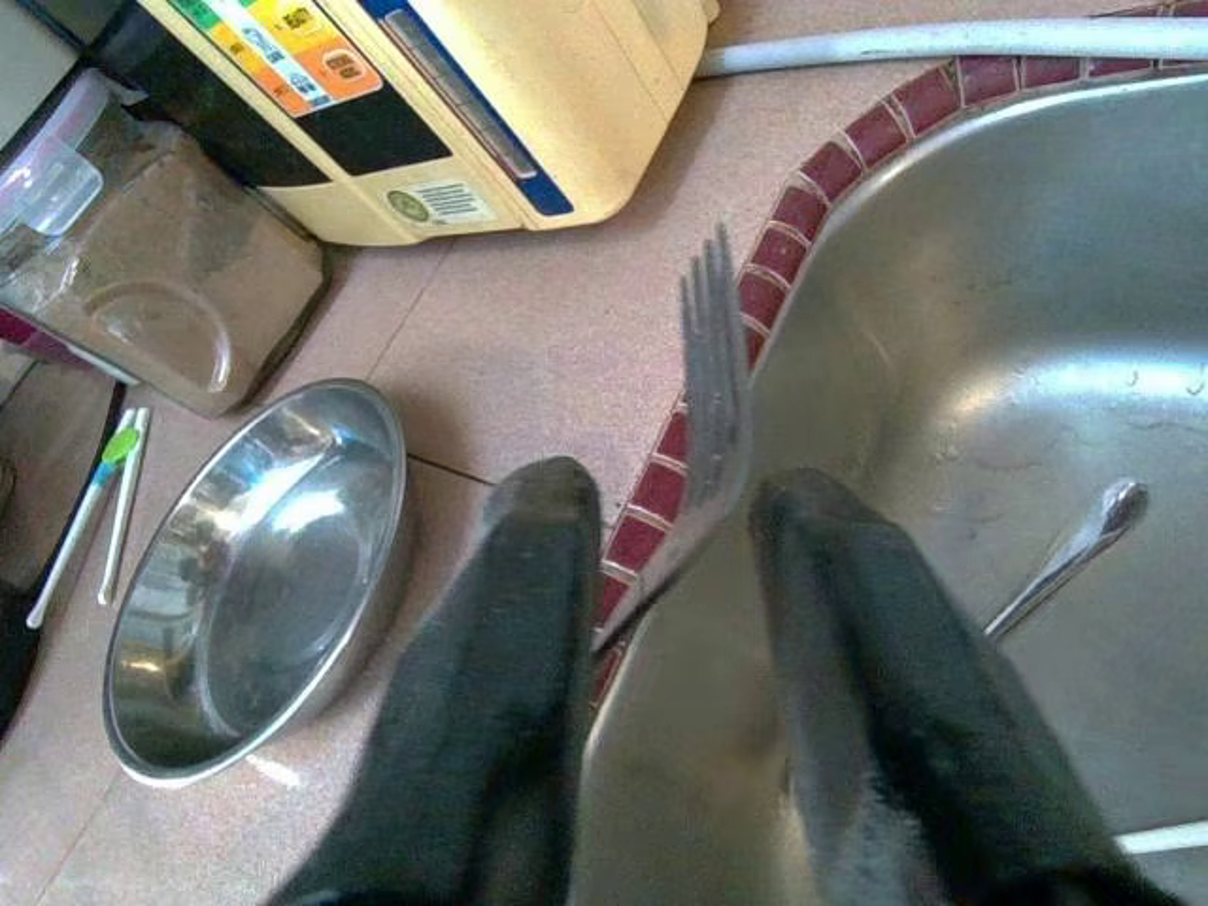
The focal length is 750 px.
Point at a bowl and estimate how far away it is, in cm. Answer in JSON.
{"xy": [267, 586], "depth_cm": 32.9}
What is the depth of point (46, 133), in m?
0.328
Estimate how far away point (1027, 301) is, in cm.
28.9
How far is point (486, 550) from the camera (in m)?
0.077
